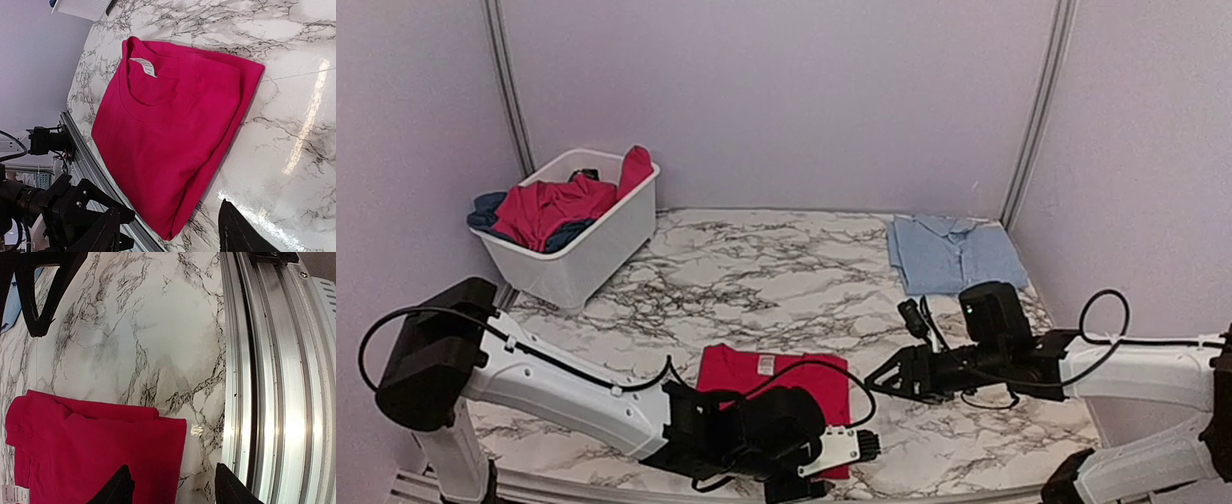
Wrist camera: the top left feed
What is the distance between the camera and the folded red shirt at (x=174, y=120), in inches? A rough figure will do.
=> 8
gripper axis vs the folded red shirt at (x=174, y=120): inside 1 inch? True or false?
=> true
